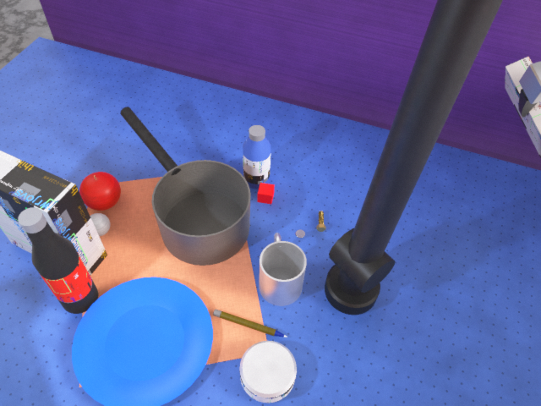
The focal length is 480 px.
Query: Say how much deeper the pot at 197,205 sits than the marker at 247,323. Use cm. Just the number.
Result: 15.3
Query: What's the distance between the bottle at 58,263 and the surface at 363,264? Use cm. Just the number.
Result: 44.0
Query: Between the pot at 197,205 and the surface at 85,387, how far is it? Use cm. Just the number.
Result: 37.4
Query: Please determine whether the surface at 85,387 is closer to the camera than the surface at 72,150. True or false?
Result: True
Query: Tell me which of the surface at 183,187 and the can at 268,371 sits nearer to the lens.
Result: can at 268,371
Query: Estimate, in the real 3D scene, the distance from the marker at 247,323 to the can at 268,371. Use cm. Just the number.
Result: 9.5
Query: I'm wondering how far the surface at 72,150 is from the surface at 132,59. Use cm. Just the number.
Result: 38.4
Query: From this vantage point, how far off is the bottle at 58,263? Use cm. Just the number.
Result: 68.3
